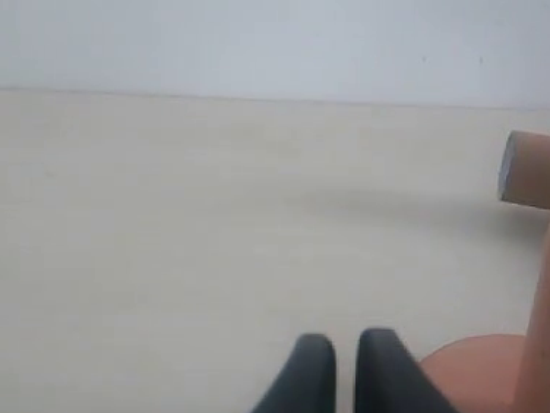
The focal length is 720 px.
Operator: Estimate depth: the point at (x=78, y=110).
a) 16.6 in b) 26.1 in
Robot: b) 26.1 in
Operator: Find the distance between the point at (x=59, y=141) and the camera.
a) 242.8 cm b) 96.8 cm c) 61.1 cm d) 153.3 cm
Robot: c) 61.1 cm
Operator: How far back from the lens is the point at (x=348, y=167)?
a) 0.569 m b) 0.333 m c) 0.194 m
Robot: a) 0.569 m
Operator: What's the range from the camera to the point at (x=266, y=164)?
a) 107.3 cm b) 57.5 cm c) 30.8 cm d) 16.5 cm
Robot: b) 57.5 cm
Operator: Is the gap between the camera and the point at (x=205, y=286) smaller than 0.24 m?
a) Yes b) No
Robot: b) No
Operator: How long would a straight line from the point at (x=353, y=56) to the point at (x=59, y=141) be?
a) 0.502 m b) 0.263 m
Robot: b) 0.263 m
